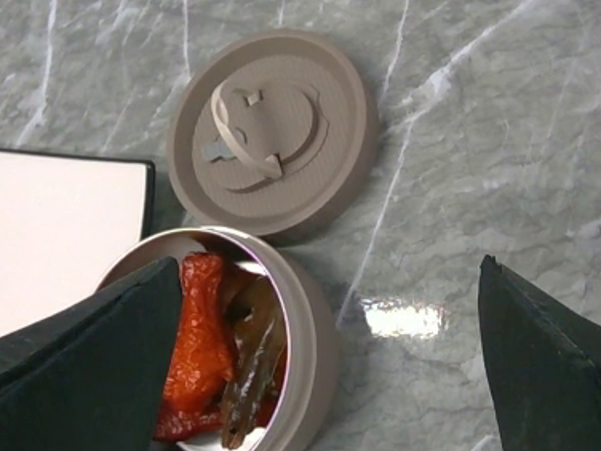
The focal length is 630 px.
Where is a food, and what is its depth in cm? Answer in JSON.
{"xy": [227, 370], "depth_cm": 26.4}
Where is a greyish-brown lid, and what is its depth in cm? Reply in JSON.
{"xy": [274, 136], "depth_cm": 32.2}
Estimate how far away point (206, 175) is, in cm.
33.6
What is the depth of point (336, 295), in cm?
30.5
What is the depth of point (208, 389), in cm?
26.3
